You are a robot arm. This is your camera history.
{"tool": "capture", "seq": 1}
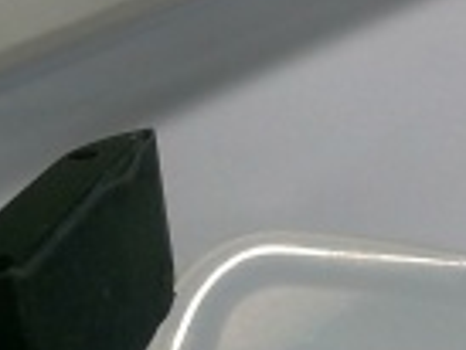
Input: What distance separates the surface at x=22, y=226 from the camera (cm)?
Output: About 8.5 cm.
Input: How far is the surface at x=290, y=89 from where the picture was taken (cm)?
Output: About 28.2 cm.
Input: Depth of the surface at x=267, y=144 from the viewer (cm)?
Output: About 26.8 cm.
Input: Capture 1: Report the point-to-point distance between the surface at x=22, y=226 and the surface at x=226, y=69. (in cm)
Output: About 20.7 cm.
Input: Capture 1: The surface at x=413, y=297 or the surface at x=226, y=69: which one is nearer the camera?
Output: The surface at x=413, y=297.
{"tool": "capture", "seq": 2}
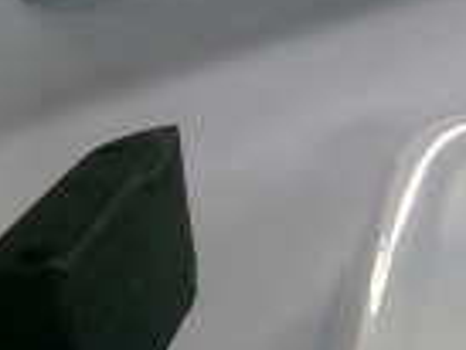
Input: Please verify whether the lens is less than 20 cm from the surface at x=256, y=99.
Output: No.
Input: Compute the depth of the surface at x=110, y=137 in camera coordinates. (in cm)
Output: About 24.6 cm.
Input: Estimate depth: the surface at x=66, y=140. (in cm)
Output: About 24.4 cm.
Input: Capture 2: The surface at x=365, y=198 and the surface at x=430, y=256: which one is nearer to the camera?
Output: The surface at x=430, y=256.
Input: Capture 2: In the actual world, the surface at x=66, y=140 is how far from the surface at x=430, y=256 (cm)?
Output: About 13.0 cm.
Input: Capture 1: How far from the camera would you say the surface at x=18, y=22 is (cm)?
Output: About 28.1 cm.
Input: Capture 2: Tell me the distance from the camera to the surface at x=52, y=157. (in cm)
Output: About 24.0 cm.
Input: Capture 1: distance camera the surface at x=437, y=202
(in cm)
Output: About 25.6 cm.
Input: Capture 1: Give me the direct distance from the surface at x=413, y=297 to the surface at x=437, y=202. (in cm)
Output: About 9.2 cm.
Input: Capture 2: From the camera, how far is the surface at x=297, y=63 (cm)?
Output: About 26.9 cm.
